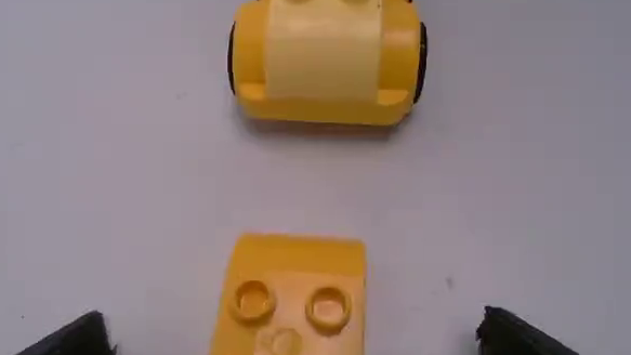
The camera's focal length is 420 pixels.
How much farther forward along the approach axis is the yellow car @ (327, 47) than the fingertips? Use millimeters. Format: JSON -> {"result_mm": 51}
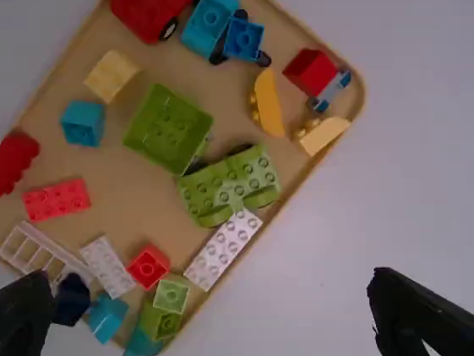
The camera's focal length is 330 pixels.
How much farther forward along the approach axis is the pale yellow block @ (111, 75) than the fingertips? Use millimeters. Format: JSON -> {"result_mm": 249}
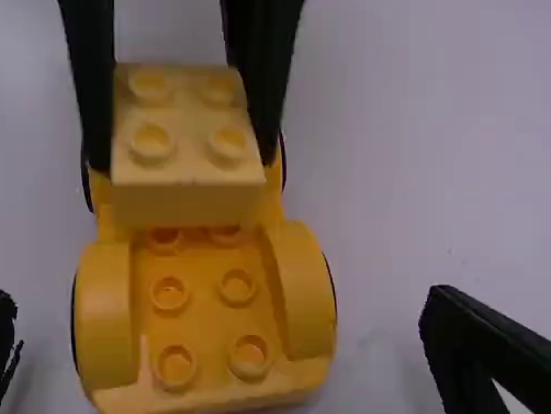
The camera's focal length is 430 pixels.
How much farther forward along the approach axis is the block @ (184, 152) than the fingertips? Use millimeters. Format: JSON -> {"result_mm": 14}
